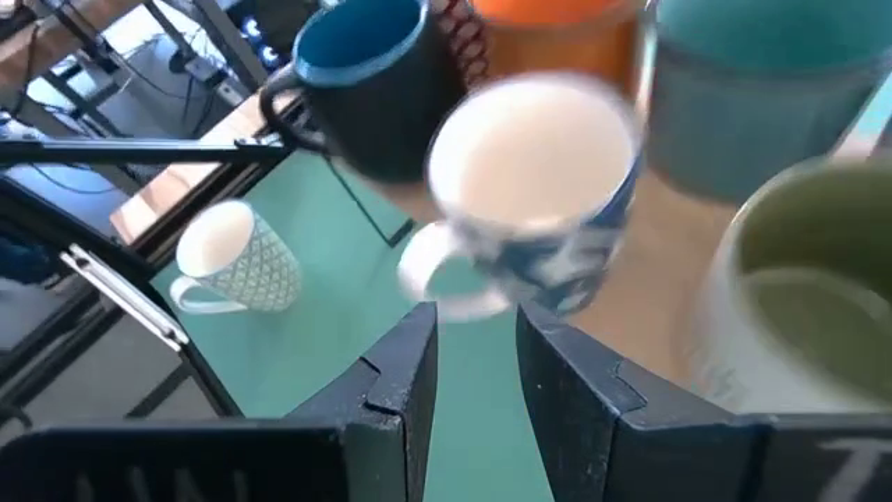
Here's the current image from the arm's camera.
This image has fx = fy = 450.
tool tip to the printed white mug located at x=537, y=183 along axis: 81 mm
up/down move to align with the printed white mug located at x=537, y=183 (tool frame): 18 mm up
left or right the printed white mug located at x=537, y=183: right
